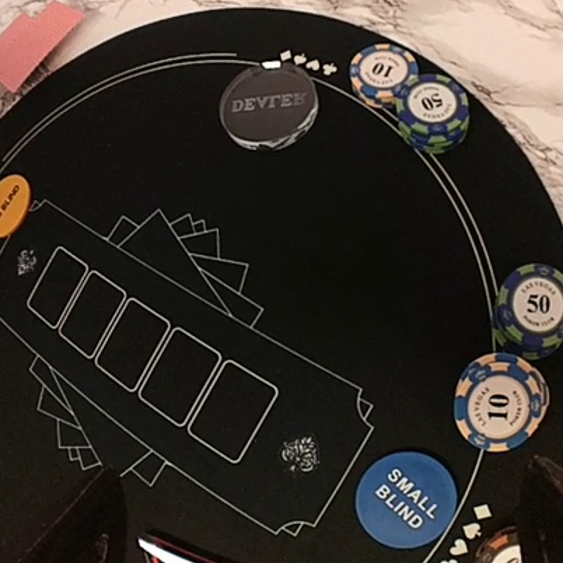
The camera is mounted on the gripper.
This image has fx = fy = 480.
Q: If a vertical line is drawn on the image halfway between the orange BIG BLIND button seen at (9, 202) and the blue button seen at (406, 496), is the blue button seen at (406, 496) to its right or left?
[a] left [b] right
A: b
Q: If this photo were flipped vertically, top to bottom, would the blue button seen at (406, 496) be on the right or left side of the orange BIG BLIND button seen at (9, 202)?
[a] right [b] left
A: a
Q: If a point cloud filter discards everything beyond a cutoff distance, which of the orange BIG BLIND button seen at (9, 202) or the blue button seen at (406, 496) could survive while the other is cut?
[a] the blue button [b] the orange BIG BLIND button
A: a
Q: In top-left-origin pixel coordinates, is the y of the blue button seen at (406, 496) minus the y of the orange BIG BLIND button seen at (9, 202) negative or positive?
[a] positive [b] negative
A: a
